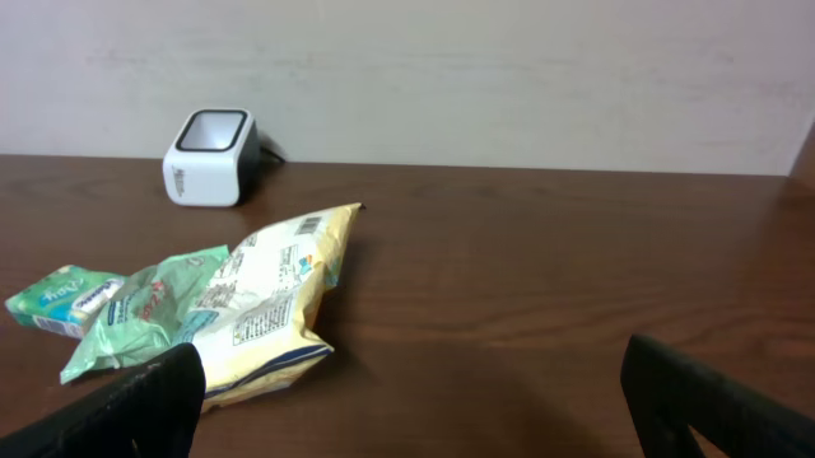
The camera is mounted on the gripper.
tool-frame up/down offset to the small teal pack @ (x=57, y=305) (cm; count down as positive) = 11.0
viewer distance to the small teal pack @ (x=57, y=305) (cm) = 30.6
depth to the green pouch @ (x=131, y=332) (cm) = 27.5
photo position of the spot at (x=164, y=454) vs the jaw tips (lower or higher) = lower
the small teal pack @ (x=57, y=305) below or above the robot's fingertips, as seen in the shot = above
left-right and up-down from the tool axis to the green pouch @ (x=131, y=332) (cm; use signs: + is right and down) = [-18.3, 10.7]
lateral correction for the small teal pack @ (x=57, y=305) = left
